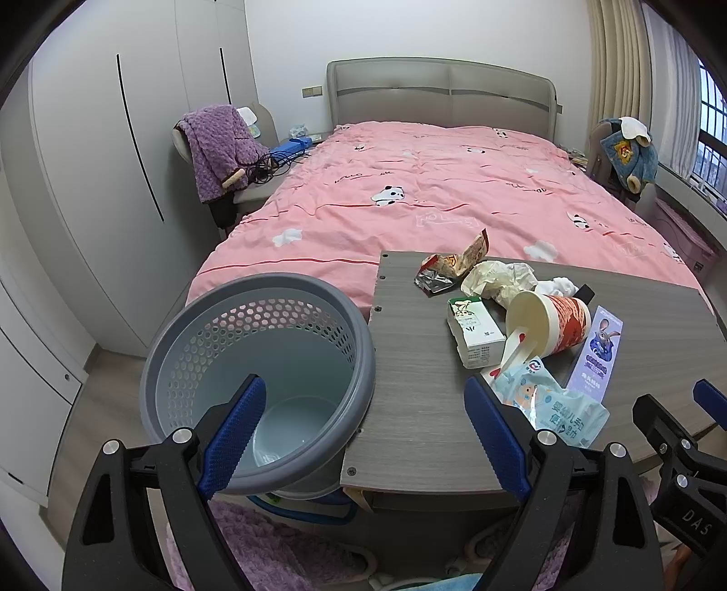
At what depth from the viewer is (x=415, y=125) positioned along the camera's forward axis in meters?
1.601

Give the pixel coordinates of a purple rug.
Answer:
[272, 554]

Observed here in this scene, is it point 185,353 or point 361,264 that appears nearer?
point 185,353

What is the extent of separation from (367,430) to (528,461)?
0.181 m

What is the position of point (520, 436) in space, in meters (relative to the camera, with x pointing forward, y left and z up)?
(0.071, -0.048, -0.039)

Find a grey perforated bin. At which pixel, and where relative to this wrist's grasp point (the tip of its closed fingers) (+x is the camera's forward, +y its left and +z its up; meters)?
[303, 363], offset (0.297, 0.097, -0.049)

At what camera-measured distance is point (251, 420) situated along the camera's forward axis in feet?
0.314

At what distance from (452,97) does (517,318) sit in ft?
7.142

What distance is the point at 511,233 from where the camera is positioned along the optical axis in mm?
551

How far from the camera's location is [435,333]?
0.295 metres

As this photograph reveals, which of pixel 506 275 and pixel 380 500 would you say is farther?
pixel 380 500

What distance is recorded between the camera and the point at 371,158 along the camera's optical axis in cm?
103.3

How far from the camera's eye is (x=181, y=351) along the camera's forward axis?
0.995ft

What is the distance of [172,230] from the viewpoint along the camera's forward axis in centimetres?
117.6

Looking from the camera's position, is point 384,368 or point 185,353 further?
point 185,353

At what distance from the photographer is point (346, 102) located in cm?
173.6

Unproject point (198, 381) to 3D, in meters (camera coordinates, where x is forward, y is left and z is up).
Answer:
(0.332, 0.233, -0.099)

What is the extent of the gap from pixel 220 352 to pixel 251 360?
54 mm

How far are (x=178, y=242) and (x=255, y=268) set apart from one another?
42.36 inches
